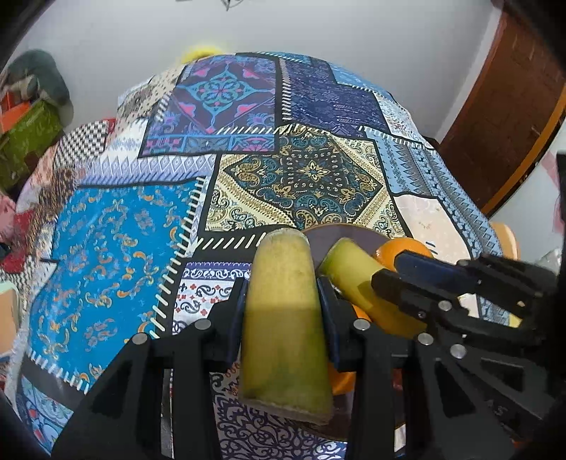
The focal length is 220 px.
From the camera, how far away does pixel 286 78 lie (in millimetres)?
335

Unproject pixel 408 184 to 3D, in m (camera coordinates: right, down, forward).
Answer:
(0.188, -0.067, 0.287)

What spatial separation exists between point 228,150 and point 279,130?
0.08 meters

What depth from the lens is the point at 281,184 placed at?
9.50 inches

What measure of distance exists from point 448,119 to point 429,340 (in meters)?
2.35

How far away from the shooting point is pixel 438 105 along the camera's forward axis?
1.35 m

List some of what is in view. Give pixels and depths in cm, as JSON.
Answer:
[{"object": "patchwork bedspread", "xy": [304, 176], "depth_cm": 24.8}]

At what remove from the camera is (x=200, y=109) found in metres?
0.29

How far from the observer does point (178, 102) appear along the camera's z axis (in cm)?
27.8

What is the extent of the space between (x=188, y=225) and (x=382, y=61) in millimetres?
1542

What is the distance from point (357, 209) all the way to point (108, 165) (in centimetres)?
34.5

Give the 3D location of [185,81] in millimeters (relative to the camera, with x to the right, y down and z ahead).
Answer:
(-171, -256, 286)

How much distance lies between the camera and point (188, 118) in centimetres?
28.0

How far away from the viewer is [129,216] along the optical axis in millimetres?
206

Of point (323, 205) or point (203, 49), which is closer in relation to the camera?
point (323, 205)

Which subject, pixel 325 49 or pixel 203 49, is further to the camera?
pixel 325 49

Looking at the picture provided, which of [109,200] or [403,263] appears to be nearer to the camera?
[403,263]

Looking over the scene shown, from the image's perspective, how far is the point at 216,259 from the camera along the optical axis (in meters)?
0.18
